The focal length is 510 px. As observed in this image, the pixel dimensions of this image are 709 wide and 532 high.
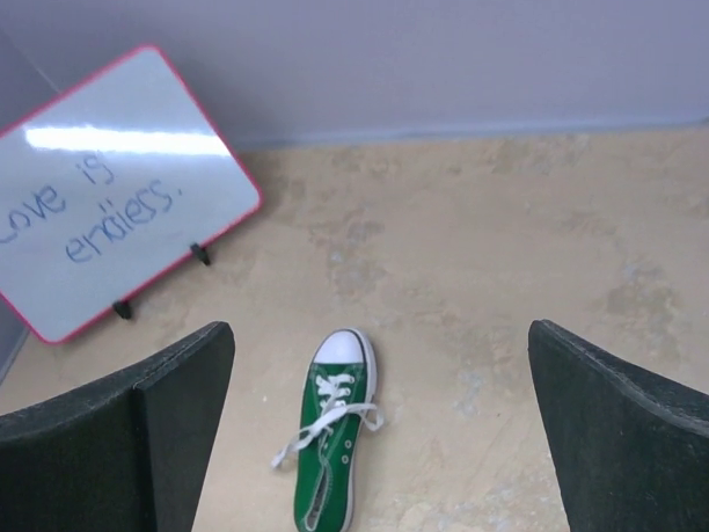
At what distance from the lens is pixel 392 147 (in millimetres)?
878

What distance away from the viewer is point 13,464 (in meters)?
0.064

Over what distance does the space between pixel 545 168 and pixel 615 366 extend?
2.373ft

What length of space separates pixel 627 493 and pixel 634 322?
23.40 inches

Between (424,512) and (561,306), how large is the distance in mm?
306

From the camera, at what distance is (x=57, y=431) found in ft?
0.240

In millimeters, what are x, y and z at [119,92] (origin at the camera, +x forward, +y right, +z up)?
(798, -359, 267)

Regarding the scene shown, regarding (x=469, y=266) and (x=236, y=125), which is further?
(x=236, y=125)

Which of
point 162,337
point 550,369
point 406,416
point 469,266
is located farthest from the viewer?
point 162,337

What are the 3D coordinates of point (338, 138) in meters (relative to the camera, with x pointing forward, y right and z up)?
(0.926, -0.027, 0.232)

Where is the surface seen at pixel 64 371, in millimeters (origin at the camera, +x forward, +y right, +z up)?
(817, -460, -168)

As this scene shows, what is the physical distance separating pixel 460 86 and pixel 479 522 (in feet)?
2.036

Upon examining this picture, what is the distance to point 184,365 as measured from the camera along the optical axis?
0.114m

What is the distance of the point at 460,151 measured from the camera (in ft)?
2.722

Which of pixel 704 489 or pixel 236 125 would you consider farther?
pixel 236 125

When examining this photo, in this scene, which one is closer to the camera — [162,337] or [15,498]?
[15,498]

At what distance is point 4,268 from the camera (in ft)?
2.608

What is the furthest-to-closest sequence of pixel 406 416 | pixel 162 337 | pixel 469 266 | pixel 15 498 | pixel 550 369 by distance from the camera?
pixel 162 337 → pixel 469 266 → pixel 406 416 → pixel 550 369 → pixel 15 498

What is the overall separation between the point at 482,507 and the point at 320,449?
0.637 feet

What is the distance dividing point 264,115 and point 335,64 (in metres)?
0.191

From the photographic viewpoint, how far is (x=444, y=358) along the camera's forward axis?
0.646m

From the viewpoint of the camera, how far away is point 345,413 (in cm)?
59.6

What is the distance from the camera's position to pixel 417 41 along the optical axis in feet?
2.440
